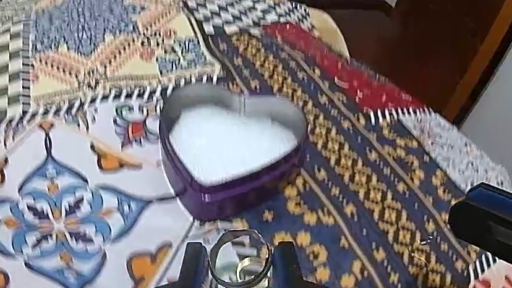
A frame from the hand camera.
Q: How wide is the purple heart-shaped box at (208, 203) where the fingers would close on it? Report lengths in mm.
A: Approx. 88 millimeters
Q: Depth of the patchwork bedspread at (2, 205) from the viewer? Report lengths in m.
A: Approx. 0.197 meters
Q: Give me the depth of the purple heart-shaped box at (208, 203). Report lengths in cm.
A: Approx. 21.8 centimeters
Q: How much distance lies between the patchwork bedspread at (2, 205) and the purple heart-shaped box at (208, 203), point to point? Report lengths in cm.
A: Approx. 12.9 centimeters
